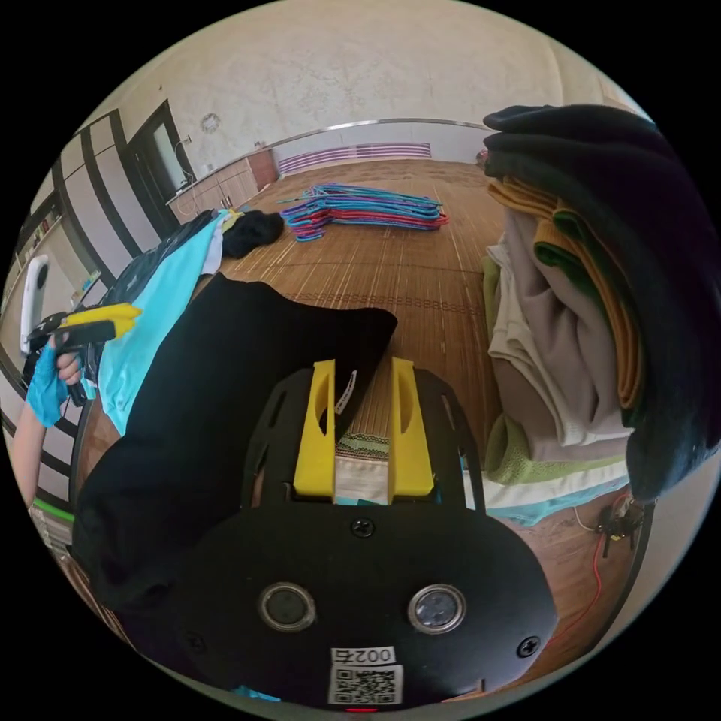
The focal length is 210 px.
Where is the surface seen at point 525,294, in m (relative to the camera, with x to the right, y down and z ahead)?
(0.160, -0.069, 0.166)

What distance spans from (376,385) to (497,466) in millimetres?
146

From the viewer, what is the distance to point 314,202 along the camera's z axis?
42.4cm

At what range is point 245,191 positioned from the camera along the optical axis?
1.292 m

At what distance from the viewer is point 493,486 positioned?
164mm

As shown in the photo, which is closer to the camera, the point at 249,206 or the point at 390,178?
the point at 390,178

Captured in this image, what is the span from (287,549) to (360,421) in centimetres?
17.1

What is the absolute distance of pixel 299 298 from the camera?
0.326 meters

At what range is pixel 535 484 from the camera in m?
0.158

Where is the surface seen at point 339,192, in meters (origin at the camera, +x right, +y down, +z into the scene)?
(-0.072, -0.511, 0.506)

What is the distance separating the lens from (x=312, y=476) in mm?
62

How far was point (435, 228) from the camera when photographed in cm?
42.4

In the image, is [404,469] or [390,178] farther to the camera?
[390,178]

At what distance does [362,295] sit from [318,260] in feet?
0.516

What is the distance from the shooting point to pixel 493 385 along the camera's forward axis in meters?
0.213

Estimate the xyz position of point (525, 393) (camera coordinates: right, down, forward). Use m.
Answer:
(0.145, 0.026, 0.155)

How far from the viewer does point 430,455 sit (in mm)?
69

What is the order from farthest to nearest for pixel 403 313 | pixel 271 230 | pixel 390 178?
pixel 390 178, pixel 271 230, pixel 403 313

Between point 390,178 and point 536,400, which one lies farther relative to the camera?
point 390,178

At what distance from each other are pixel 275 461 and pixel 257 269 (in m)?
0.466

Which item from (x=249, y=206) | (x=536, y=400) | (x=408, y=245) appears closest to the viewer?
(x=536, y=400)

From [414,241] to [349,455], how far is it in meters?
0.420

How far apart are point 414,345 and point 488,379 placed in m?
0.097
